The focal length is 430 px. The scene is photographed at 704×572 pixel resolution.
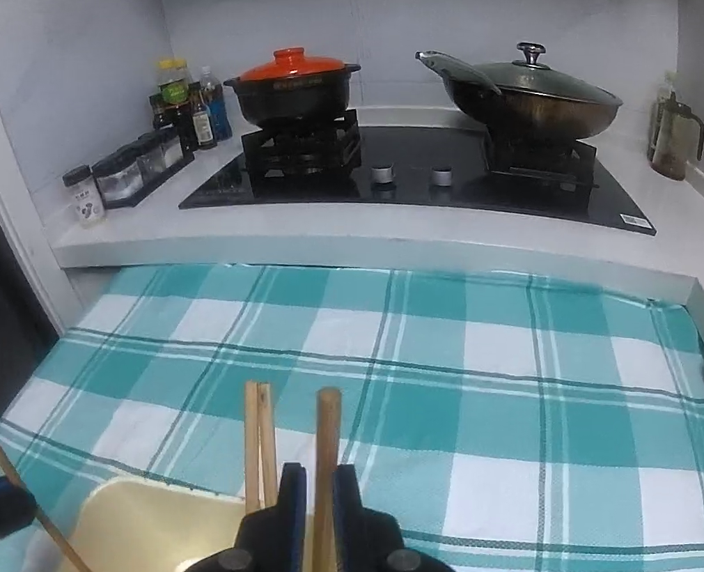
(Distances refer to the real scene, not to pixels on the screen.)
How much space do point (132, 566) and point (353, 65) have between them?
796 mm

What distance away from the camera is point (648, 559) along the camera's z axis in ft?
0.737

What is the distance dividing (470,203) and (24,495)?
0.584 meters

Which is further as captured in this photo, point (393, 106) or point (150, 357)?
point (393, 106)

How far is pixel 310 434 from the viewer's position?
0.359 m

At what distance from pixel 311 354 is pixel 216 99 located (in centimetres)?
80.5

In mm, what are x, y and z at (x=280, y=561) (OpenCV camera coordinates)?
(-13, 54, 71)

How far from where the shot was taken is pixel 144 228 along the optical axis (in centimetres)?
62.9

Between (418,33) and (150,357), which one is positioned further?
(418,33)

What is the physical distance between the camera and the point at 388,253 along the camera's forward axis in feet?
1.748

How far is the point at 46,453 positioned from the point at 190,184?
0.563 meters

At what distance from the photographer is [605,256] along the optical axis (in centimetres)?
47.0

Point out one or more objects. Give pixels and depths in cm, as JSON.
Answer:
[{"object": "cream utensil holder", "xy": [127, 529], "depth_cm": 19.2}]

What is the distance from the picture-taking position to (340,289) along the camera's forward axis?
0.526 metres

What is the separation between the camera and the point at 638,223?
527 millimetres

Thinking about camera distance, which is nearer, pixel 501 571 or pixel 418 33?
pixel 501 571

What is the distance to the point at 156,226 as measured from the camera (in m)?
0.624

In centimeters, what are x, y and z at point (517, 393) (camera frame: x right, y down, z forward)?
(15.9, 9.7, 37.8)
